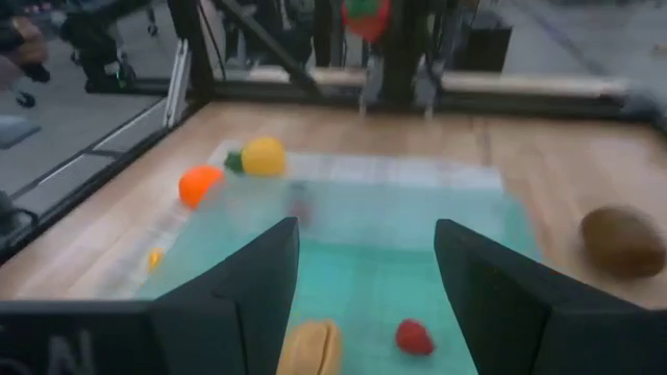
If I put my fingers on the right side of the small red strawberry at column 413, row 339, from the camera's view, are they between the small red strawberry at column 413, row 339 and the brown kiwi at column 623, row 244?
yes
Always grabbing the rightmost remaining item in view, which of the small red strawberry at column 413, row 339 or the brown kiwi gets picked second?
the small red strawberry
